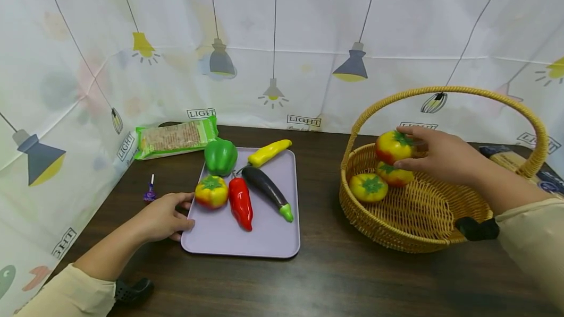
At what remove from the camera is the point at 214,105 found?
2.384ft

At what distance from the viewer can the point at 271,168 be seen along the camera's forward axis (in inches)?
23.99

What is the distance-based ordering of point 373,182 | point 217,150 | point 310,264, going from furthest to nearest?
point 217,150 > point 373,182 > point 310,264

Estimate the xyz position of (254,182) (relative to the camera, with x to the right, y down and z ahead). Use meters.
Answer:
(-0.060, 0.057, 0.559)

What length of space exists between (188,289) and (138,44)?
23.28 inches

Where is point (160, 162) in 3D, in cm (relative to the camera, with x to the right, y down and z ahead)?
(-30.8, 1.1, 64.0)

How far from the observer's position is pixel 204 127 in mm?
706

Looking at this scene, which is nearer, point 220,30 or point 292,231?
point 292,231

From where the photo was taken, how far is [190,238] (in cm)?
47.6

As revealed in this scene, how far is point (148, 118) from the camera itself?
0.729m

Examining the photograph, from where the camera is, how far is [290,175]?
0.595 m

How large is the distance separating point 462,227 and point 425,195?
194 mm

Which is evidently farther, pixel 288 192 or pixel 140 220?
pixel 288 192

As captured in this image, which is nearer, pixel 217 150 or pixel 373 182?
pixel 373 182

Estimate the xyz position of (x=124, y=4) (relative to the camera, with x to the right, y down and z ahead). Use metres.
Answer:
(-0.333, -0.361, 0.522)

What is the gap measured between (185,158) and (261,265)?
35.1 cm

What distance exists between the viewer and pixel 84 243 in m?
0.474

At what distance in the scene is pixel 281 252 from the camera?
1.524 feet

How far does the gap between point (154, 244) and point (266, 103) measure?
1.475 ft

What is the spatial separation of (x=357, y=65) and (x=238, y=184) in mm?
375

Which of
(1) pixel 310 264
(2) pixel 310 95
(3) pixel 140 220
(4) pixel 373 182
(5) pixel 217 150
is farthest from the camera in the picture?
(2) pixel 310 95

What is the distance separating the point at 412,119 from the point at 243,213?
50.7 centimetres

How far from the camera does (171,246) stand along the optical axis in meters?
0.463
